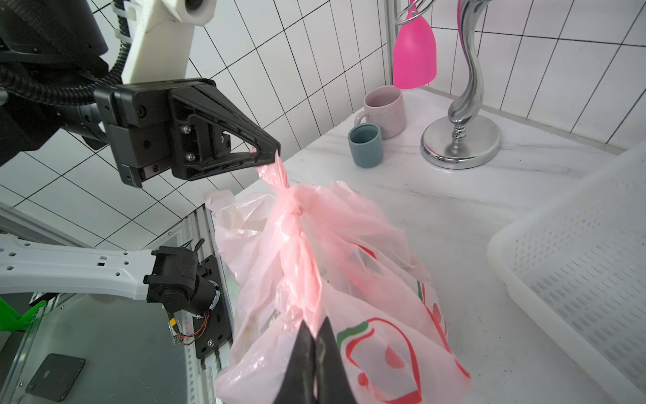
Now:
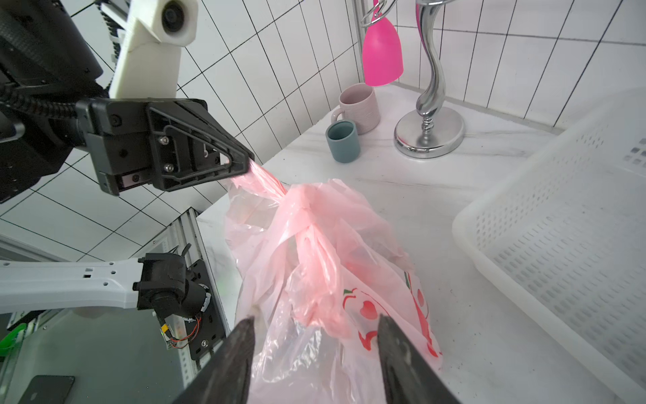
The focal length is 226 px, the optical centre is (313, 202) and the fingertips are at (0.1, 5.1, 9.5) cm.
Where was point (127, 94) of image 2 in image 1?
[142, 77]
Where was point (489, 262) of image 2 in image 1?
[527, 290]
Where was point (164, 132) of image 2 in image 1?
[187, 121]
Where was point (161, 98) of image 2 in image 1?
[175, 80]
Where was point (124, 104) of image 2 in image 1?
[148, 93]
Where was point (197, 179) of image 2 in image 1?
[221, 168]
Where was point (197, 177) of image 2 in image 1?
[221, 167]
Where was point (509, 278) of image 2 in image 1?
[551, 311]
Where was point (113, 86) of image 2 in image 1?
[127, 68]
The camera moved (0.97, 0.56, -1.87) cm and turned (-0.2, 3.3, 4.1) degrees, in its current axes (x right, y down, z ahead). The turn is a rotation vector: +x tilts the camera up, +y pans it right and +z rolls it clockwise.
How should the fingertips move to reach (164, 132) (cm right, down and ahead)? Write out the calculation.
In image 1: (187, 121)
Lens distortion: small
Without the rotation = (187, 121) rotated by (0.2, -3.3, -4.1) degrees = (163, 127)
Disparity in y = 127 − 132 = -5 px, too small to triangulate
Estimated depth ≈ 17.6 cm
Right of the camera ≈ -11.6 cm
Down from the camera ≈ -5.0 cm
From the fingertips = (right, down, depth) − fingertips = (-11.6, -5.0, 17.6) − (0.1, 5.1, 9.5) = (-11.7, -10.1, 8.1) cm
If I closed now, would that point be between the fingertips? no
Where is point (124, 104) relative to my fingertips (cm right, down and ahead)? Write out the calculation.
In image 1: (148, 93)
Lens distortion: small
Without the rotation = (148, 93) rotated by (0.2, -3.3, -4.1) degrees = (119, 100)
Disparity in x = 119 − 124 = -5 px, too small to triangulate
Estimated depth ≈ 15.8 cm
Right of the camera ≈ -13.2 cm
Down from the camera ≈ -6.4 cm
From the fingertips = (right, down, depth) − fingertips = (-13.2, -6.4, 15.8) − (0.1, 5.1, 9.5) = (-13.3, -11.5, 6.3) cm
If I closed now, would that point be between the fingertips? no
